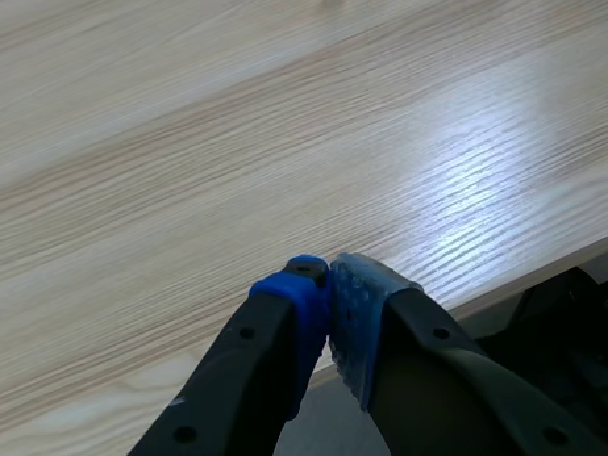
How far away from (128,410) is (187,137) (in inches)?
6.63

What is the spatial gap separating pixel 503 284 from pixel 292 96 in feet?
0.562

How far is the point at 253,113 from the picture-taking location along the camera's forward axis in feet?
1.054

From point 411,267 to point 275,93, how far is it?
0.151 meters

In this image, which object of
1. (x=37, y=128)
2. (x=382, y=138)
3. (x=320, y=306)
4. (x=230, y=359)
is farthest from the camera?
(x=37, y=128)

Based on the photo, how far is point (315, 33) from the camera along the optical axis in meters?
0.357

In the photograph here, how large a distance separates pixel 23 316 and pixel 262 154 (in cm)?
15.6

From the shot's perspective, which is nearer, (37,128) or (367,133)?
(367,133)

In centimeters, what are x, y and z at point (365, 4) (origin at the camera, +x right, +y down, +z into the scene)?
(4.2, -15.5, 36.7)

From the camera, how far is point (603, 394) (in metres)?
0.400

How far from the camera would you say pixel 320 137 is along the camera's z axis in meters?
0.300

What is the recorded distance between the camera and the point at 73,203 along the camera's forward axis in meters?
0.304

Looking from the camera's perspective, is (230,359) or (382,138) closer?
(230,359)

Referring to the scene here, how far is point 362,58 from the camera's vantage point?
1.095ft

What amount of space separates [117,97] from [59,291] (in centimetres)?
15.1

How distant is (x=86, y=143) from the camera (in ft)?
1.095

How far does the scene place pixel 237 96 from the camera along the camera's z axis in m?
0.333

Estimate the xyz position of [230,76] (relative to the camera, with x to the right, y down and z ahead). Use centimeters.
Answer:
(-4.9, -10.0, 34.6)

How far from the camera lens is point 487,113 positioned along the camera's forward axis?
28.8 cm

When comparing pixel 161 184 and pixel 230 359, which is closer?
pixel 230 359

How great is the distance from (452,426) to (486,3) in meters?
0.332

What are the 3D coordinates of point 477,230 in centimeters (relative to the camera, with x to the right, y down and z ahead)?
(8.2, 0.1, 24.7)

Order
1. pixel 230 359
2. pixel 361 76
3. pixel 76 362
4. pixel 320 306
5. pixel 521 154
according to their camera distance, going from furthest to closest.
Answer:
pixel 361 76, pixel 521 154, pixel 76 362, pixel 320 306, pixel 230 359
